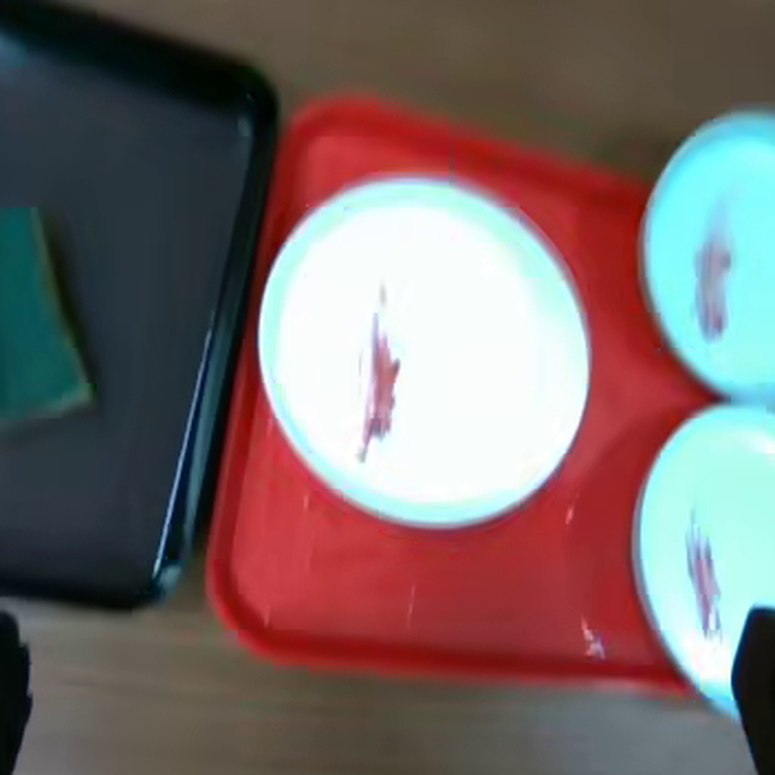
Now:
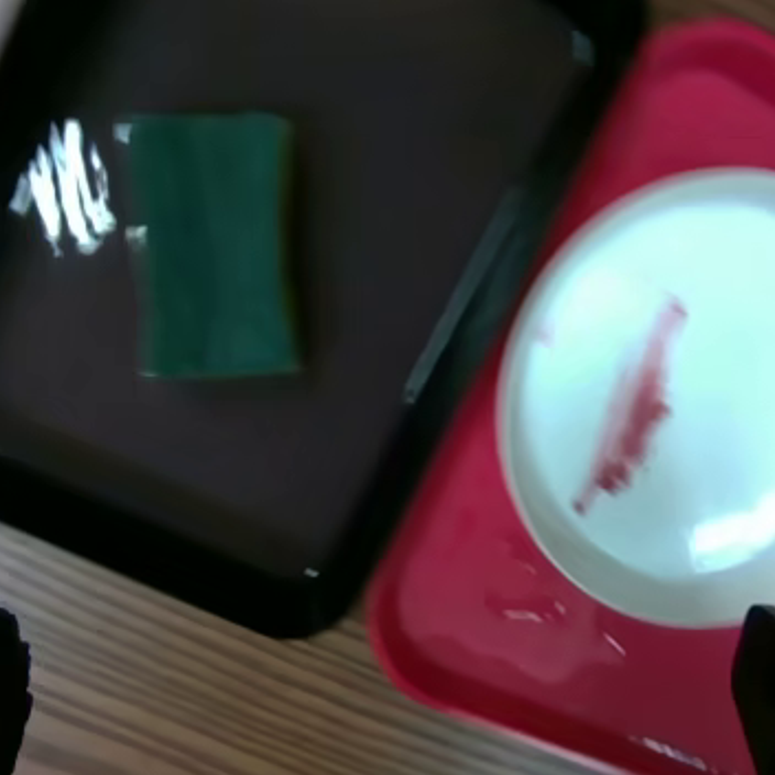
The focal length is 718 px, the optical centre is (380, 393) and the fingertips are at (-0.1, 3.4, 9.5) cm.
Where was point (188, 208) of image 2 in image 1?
out of view
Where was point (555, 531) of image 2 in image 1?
[349, 480]
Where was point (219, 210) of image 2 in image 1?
out of view
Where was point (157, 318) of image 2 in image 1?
out of view
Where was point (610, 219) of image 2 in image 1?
[304, 231]
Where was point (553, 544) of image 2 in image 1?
[350, 490]
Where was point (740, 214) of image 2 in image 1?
[401, 212]
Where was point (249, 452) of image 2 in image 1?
[64, 483]
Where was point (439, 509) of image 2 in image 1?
[244, 493]
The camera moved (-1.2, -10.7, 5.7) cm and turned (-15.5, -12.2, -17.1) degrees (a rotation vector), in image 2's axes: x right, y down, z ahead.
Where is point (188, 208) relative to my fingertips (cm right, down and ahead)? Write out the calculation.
Same point in image 1: out of view, so can't triangulate
Estimated depth ≈ 24.7 cm
Right of the camera = (x - centre x) · depth / focal length = (188 - 380) · 24.7 / 718 = -6.6 cm
Down from the camera = (y - centre y) · depth / focal length = (208 - 393) · 24.7 / 718 = -6.4 cm
From the fingertips = (right, down, depth) - fingertips = (-6.6, -6.4, 24.7) - (-0.1, 3.4, 9.5) = (-6.5, -9.8, 15.2) cm
Between the fingers? no
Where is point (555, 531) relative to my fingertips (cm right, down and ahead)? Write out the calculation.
Same point in image 1: (349, 480)
Lens distortion: small
With the camera's turn undone = (349, 480) rotated by (15.5, 12.2, 17.1) degrees = (507, 297)
Disparity in y = 297 - 531 = -234 px
Pixels from centre = 297 - 393 = -96 px
Depth = (focal length · move down - pixels from centre · move ahead) / disparity = (718 · (-10.7) - (-96) · 5.7) / (-234) = (-7682.6 - (-547.2)) / (-234) = -7135.4 / (-234) = 30.5 cm
Right of the camera = (x - centre x) · depth / focal length = (555 - 380) · 30.5 / 718 = 7.4 cm
Down from the camera = (y - centre y) · depth / focal length = (531 - 393) · 30.5 / 718 = 5.9 cm
From the fingertips = (right, down, depth) - fingertips = (7.4, 5.9, 30.5) - (-0.1, 3.4, 9.5) = (7.5, 2.5, 21.0) cm
Between the fingers? no
